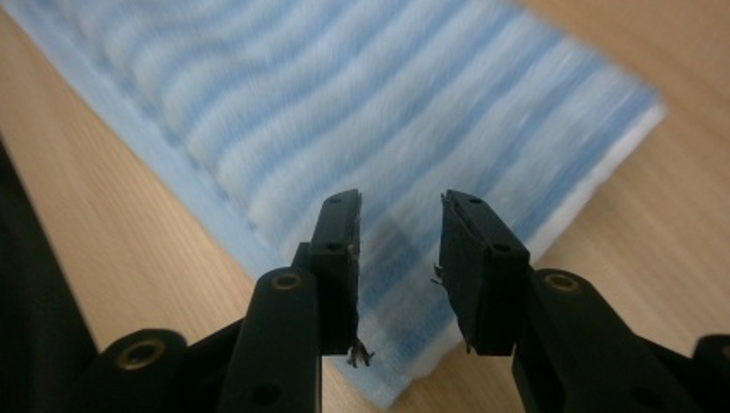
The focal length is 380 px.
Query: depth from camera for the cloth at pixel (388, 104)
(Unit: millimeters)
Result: 161 millimeters.
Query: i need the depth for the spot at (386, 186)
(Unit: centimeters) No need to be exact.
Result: 14 centimeters.
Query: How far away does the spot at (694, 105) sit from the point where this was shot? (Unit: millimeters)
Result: 155 millimeters.
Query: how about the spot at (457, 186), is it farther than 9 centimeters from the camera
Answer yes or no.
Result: Yes.
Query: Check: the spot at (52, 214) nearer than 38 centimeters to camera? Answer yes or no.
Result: Yes.
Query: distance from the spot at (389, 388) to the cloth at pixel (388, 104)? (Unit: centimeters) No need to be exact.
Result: 11 centimeters.
